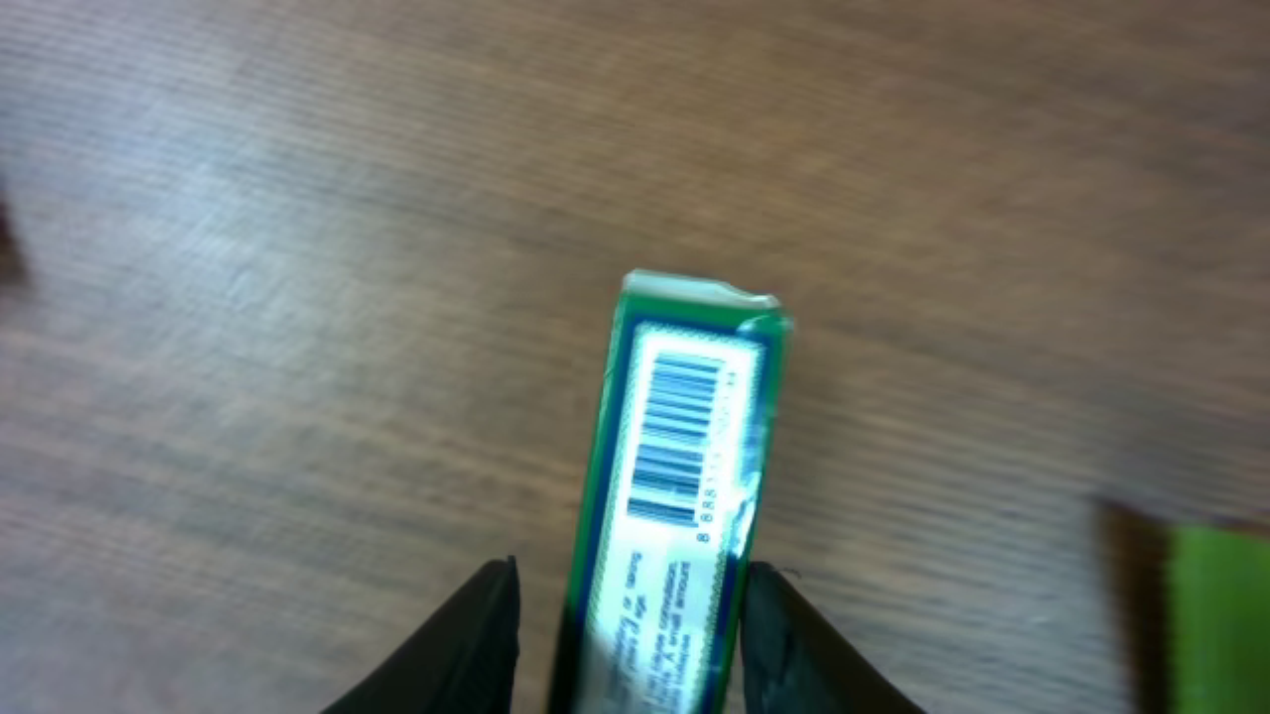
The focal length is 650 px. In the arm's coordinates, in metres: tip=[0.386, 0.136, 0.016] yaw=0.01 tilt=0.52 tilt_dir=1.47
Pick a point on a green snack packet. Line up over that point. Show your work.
Green snack packet: pixel (671, 492)
Going straight down, the gripper lands at: (627, 591)
Gap right in the image ≈ 0.004 m
Gap up in the image ≈ 0.017 m
Image right, in the arm's axes = (cos(yaw), sin(yaw)) = (cos(0.01), sin(0.01)) = (1.000, 0.010)
Image up, in the arm's axes = (-sin(yaw), cos(yaw)) = (-0.010, 1.000)
Move = gap right * image right + gap up * image up = 0.004 * (1.000, 0.010) + 0.017 * (-0.010, 1.000) = (0.004, 0.017) m
Goal = tip + move = (0.386, 0.136) + (0.004, 0.017) = (0.390, 0.153) m
Length of the move = sqrt(0.004^2 + 0.017^2) = 0.017 m
Lined up before the move (within 0.02 m)? 0.017 < 0.02, so yes
